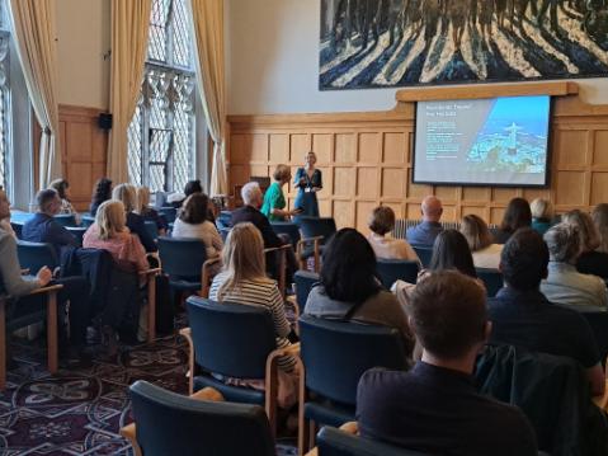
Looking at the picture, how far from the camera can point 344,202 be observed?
36.9 ft

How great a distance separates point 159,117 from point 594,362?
9.52m

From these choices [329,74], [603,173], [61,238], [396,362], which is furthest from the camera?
[329,74]

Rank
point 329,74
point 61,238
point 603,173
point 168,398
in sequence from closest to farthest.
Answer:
point 168,398 → point 61,238 → point 603,173 → point 329,74

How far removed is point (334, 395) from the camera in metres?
2.58

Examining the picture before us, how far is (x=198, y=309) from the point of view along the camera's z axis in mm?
2814

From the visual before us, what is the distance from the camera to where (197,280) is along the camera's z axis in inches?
213

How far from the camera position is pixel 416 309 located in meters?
1.57

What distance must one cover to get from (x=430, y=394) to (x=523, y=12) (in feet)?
30.4

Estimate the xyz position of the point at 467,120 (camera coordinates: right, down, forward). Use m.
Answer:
(2.46, -1.63, 9.98)

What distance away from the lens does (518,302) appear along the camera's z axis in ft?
7.75

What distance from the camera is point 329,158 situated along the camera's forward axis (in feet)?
37.0

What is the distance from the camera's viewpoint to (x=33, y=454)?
10.1ft

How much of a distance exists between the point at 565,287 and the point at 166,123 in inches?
350

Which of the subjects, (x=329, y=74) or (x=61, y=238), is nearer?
(x=61, y=238)

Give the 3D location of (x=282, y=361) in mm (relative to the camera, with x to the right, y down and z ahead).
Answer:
(-97, 592, 2888)

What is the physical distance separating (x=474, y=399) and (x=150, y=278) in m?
3.78

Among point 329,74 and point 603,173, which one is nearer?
point 603,173

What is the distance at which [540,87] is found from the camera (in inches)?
372

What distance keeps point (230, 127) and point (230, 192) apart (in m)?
1.23

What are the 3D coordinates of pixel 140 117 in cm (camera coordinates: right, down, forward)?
(-267, -180, 1044)

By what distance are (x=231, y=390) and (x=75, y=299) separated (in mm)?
2034

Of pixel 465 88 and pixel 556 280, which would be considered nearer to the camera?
pixel 556 280
